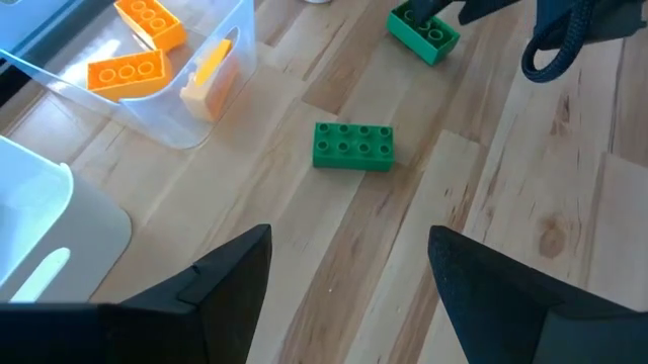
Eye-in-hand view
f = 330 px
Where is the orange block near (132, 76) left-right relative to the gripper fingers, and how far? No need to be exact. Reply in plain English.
Lining my fingers up with the orange block near (132, 76) takes a sideways move of 18 cm to the left.

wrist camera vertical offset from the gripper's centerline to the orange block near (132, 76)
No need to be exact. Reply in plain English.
The up/down offset of the orange block near (132, 76) from the tool axis, in the gripper's own frame, is 5 cm up.

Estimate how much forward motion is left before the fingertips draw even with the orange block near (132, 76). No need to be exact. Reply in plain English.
The axial distance from the jaws to the orange block near (132, 76) is 20 cm.

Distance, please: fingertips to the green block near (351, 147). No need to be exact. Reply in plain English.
From the end effector fingertips to the green block near (351, 147) it is 16 cm.

